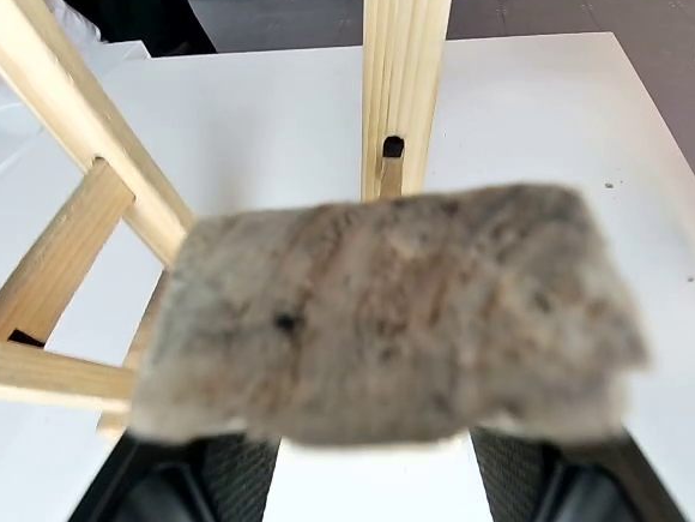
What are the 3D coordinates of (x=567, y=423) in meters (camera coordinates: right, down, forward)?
(0.031, 0.023, 0.049)

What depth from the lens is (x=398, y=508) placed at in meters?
0.201

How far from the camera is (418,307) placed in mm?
61

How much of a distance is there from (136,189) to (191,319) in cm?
13.7

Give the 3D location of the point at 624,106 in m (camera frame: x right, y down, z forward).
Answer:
(0.306, -0.170, 0.394)

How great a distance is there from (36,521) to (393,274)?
301mm

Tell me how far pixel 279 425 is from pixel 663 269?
13.39 inches

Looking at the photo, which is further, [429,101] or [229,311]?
[429,101]

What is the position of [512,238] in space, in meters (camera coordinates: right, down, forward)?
(0.030, -0.004, 0.066)

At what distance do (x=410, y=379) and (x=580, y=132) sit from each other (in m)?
0.424

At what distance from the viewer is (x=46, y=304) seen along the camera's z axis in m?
0.136

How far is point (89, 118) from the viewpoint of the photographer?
148 mm

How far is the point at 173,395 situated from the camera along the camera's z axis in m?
0.057

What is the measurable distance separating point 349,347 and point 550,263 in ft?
0.124

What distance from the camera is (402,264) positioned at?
65 mm

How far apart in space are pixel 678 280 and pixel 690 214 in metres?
0.078

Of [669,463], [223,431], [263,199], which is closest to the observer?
[223,431]

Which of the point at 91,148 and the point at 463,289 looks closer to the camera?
the point at 463,289

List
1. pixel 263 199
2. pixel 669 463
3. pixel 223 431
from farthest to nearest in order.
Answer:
1. pixel 263 199
2. pixel 669 463
3. pixel 223 431

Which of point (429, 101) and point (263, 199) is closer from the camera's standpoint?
point (429, 101)

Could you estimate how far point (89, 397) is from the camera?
5.57 inches

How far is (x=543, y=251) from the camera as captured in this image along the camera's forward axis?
0.208ft

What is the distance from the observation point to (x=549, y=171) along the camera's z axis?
0.346m
